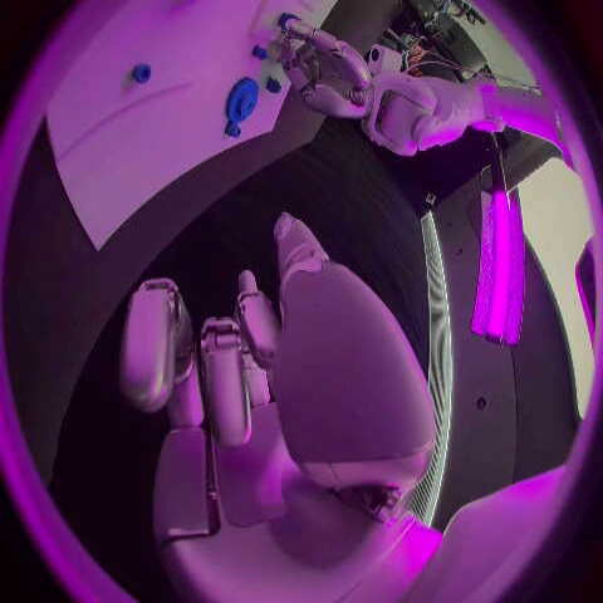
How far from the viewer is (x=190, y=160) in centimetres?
18.5

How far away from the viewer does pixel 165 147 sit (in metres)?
0.132

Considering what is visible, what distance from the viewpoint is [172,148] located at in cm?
14.4

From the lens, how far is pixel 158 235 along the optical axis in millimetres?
221

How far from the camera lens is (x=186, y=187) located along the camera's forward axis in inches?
8.64

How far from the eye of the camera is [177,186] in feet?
0.649

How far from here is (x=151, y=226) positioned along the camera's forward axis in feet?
0.630
